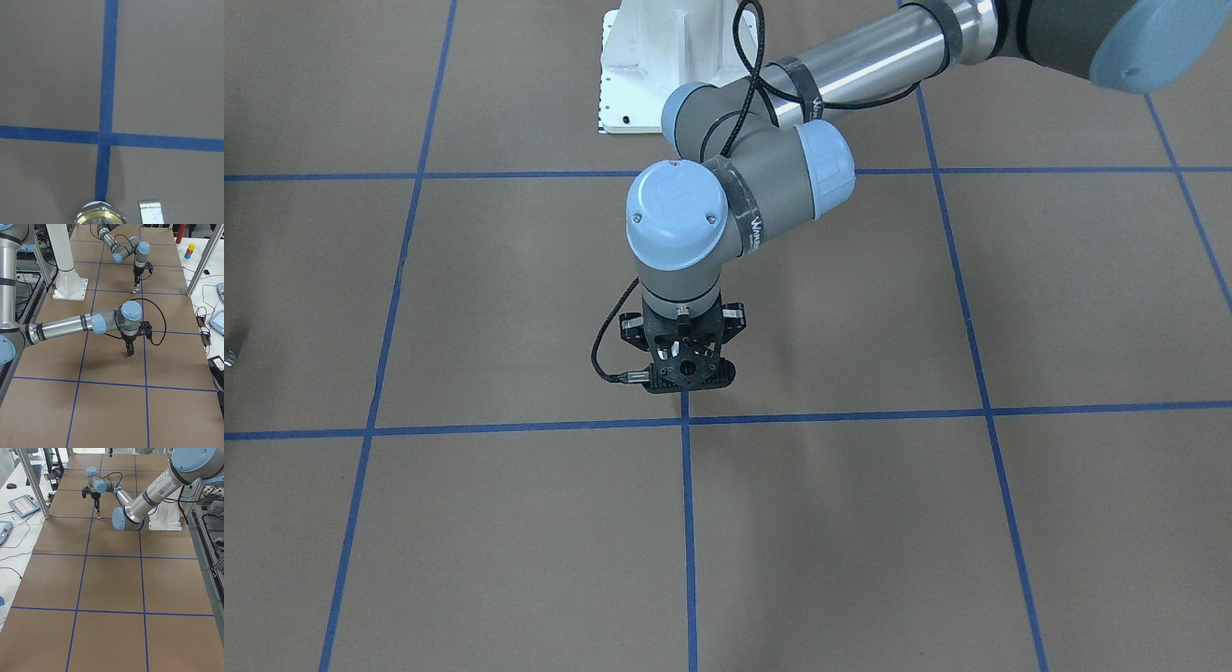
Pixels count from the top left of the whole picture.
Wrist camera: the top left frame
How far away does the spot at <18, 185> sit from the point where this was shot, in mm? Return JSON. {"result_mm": 225}
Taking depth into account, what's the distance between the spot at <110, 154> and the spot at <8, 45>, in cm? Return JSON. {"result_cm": 11.6}
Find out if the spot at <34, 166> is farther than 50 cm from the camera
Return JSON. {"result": false}
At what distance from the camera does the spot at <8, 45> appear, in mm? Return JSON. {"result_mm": 220}
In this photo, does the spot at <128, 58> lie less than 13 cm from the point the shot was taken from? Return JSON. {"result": false}
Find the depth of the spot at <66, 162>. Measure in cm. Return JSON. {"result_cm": 22.8}
